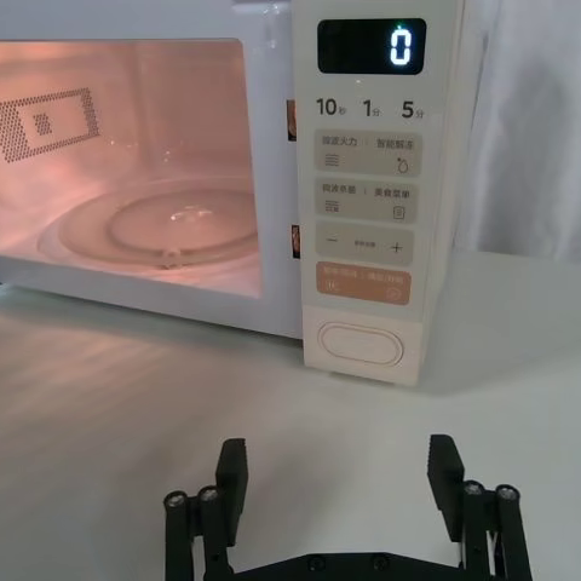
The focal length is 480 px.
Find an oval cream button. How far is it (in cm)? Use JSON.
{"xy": [358, 344], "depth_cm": 31.7}
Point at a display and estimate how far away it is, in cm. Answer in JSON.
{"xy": [389, 45], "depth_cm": 22.3}
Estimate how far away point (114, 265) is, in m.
0.401
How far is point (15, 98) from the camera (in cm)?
45.0
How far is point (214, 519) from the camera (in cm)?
14.4
